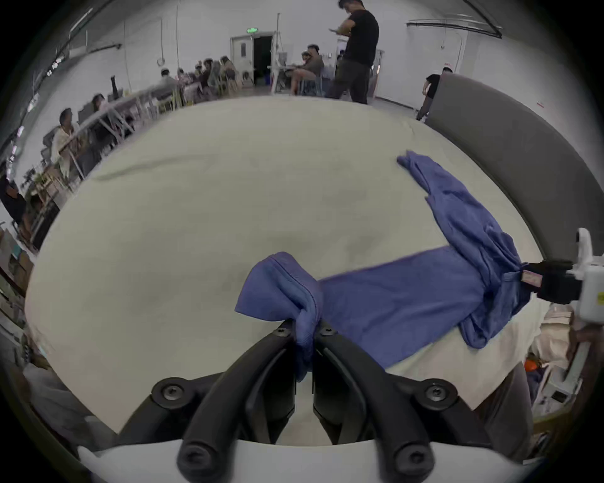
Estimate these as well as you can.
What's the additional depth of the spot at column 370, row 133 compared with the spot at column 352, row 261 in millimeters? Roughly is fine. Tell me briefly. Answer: My estimate is 301 millimeters.
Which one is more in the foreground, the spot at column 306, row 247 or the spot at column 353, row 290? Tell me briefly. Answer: The closer one is the spot at column 353, row 290.
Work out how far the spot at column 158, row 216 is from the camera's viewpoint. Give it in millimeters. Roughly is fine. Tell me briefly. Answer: Estimated at 232 millimeters.
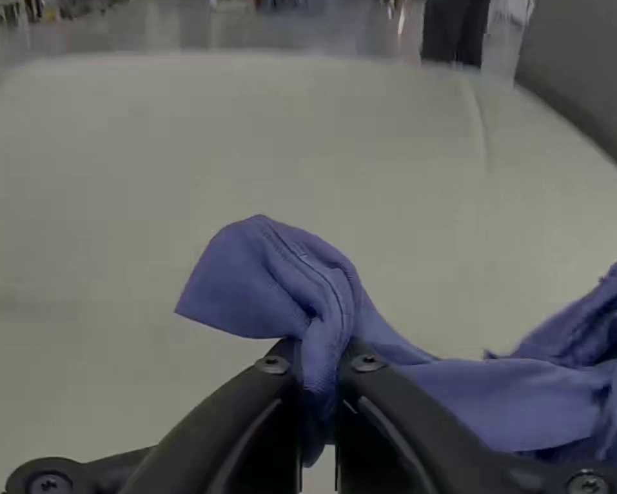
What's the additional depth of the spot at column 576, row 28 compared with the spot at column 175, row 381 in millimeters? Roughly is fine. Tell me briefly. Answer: My estimate is 471 millimeters.
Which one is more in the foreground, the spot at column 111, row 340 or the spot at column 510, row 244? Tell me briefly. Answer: The closer one is the spot at column 111, row 340.
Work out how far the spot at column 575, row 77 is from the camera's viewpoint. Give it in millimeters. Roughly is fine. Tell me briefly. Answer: Estimated at 889 millimeters.
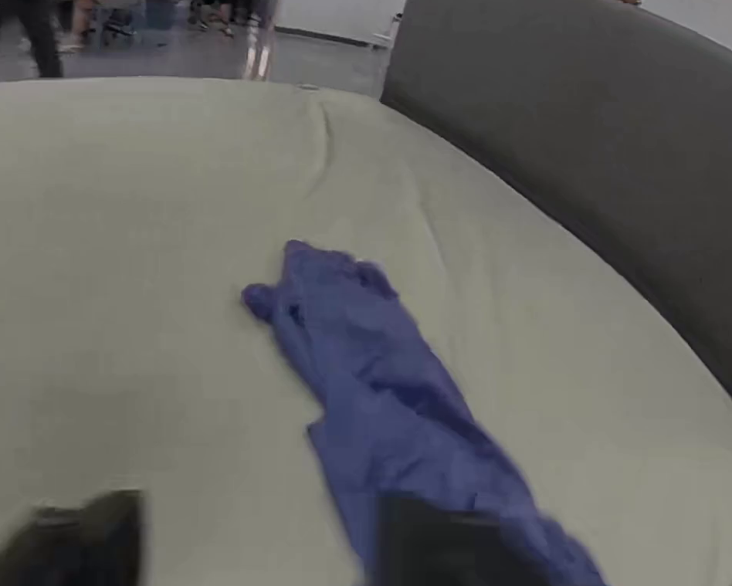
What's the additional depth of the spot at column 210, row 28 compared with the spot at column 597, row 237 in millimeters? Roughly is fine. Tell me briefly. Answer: My estimate is 4426 millimeters.
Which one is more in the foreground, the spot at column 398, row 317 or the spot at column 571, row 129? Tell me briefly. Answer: The closer one is the spot at column 398, row 317.
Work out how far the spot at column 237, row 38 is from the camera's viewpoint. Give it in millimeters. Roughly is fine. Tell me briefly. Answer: Estimated at 5108 millimeters.
